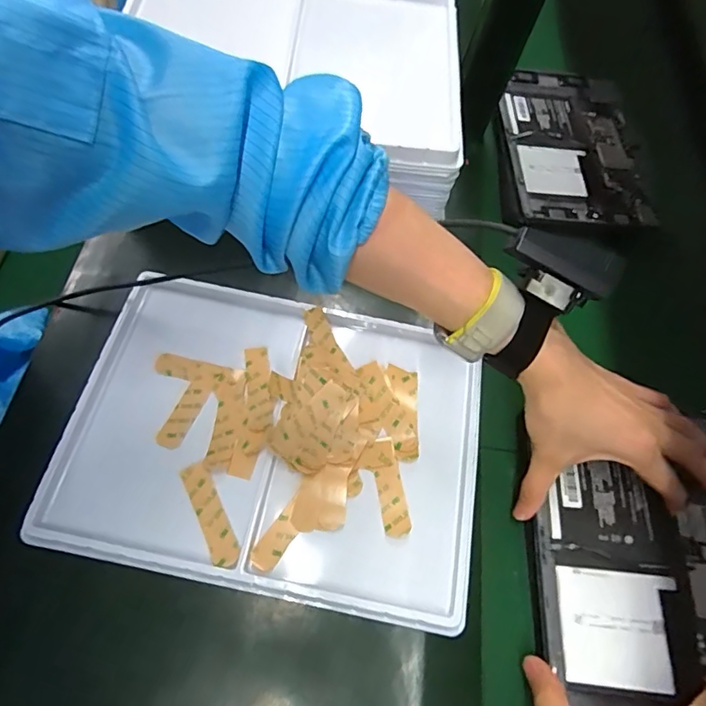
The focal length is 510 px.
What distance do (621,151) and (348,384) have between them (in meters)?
0.454

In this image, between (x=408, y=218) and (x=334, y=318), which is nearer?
(x=408, y=218)

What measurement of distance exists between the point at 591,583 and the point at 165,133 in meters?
0.405

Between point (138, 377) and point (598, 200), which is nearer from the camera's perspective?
point (138, 377)

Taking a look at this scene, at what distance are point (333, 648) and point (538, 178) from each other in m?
0.504

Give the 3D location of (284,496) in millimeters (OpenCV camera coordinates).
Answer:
(-53, 111, 389)

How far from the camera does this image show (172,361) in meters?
0.435

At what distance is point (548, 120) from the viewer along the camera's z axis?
0.621 metres

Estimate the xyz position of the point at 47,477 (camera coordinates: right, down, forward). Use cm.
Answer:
(-23.1, 9.4, 37.5)

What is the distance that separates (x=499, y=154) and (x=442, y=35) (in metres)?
0.140

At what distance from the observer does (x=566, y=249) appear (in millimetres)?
321

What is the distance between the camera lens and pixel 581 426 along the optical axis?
35.5 centimetres

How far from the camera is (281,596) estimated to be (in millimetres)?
361

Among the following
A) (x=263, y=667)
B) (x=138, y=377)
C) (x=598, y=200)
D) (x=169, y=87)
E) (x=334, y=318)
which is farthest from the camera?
(x=598, y=200)

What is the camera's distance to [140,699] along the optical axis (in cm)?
32.2

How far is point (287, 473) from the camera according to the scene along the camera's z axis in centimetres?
39.6

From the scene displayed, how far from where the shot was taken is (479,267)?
332 mm

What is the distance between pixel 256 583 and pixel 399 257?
0.808 feet

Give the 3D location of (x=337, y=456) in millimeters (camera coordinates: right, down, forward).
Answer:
(-13, 82, 401)

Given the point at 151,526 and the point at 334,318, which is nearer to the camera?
the point at 151,526

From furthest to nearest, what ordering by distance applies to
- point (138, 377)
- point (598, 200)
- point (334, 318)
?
point (598, 200)
point (334, 318)
point (138, 377)

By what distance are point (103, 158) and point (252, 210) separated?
79 millimetres

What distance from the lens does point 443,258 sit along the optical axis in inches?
12.55
